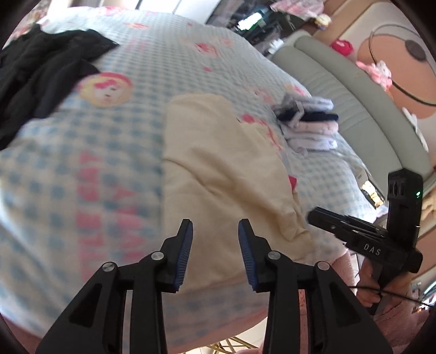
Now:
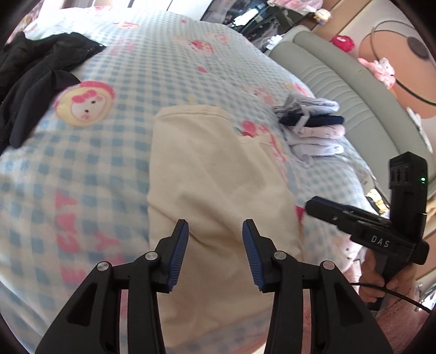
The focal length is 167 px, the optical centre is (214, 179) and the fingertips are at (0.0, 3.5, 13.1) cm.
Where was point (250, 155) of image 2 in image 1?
[248, 134]
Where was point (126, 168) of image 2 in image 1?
[144, 139]
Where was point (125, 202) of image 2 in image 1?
[142, 164]
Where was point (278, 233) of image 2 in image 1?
[271, 190]
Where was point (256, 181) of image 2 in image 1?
[252, 151]
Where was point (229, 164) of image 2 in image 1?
[231, 139]
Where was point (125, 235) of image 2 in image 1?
[142, 190]
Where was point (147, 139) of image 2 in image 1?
[160, 119]
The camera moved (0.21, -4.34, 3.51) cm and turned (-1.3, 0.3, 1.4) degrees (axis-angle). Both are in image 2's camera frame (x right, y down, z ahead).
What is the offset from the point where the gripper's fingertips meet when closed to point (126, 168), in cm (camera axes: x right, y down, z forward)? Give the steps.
Same point in image 1: (144, 139)
Lens distortion: too large to triangulate
Depth by eye ≈ 16.9 cm
Right of the camera ≈ -9.9 cm
Down from the camera ≈ -1.2 cm
From the fingertips = (right, down, depth) - fingertips = (-9.9, -1.2, 16.9) - (0.0, 3.5, 13.1) = (-9.9, -4.7, 3.8) cm
Between the fingers? no
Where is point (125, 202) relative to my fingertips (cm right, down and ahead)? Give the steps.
Same point in image 1: (142, 164)
Lens distortion: too large to triangulate
Depth by eye ≈ 15.1 cm
Right of the camera ≈ -9.0 cm
Down from the camera ≈ 2.3 cm
From the fingertips = (right, down, depth) - fingertips = (-9.0, 2.3, 15.1) - (0.0, 3.5, 13.1) = (-9.0, -1.2, 2.0) cm
Between the fingers? no
